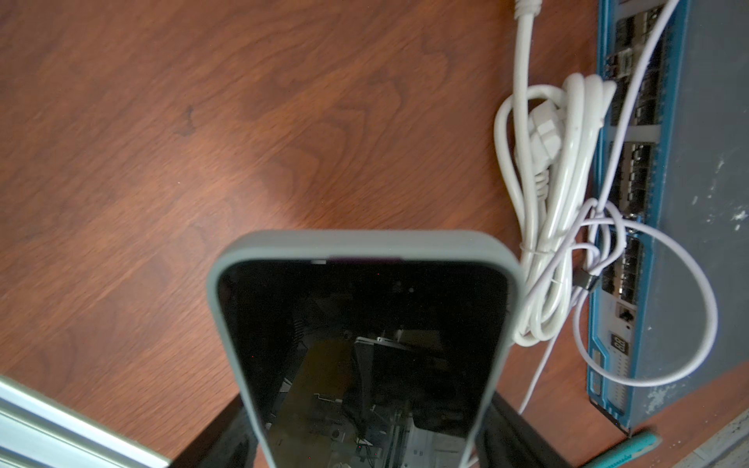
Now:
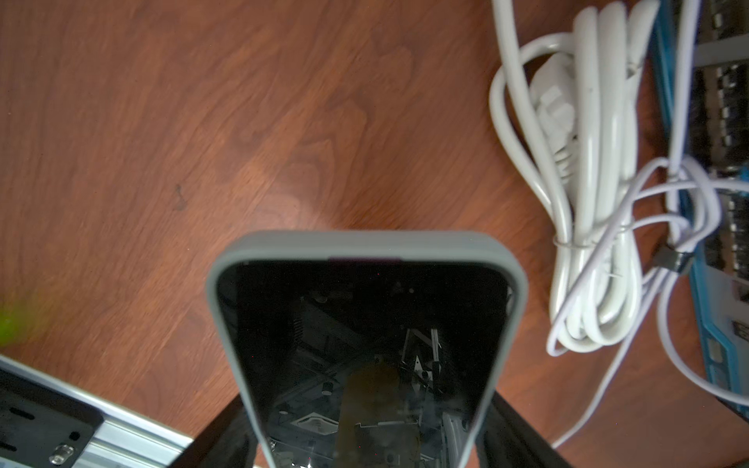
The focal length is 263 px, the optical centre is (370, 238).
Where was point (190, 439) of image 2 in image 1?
[97, 428]
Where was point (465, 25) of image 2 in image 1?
[490, 56]
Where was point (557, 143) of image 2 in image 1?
[539, 167]
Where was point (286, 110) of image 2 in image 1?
[332, 70]
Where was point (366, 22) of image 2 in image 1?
[421, 21]
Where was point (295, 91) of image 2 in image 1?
[345, 56]
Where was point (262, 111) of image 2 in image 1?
[308, 62]
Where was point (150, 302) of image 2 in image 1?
[104, 236]
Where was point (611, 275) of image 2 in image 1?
[553, 281]
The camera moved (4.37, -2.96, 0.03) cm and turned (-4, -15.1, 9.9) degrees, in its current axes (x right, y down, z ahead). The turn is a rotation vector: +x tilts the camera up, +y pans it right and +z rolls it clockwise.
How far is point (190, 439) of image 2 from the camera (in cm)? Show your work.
In image 1: (97, 428)
Lens distortion: small, but non-square pixels can throw off triangulation
Depth ≈ 21.9 cm
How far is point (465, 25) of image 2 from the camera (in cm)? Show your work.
In image 1: (490, 56)
Lens distortion: small, but non-square pixels can throw off triangulation
Depth ≈ 12.6 cm
